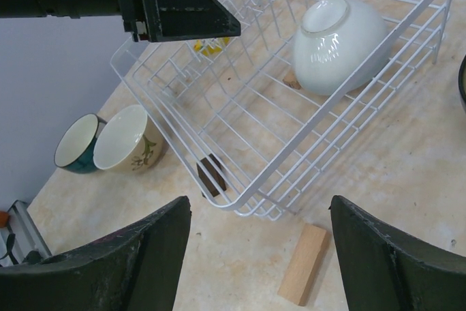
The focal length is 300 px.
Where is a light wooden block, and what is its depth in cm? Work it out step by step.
Pixel: (306, 264)
Endpoints: (290, 301), (320, 227)
Size in pixels = √((320 − 290)² + (301 − 227)²) = 80 px
True size ≈ 7.4 cm
Distance = focal length × true size / size in pixels = 300 × 7.4 / 80 = 27.8 cm
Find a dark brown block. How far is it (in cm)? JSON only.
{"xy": [213, 174], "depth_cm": 40.0}
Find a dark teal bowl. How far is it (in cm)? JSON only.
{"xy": [76, 142], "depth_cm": 53.9}
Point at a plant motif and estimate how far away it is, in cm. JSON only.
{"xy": [145, 153], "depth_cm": 44.5}
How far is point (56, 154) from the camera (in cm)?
53.9
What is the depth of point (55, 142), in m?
0.685
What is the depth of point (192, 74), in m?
0.564
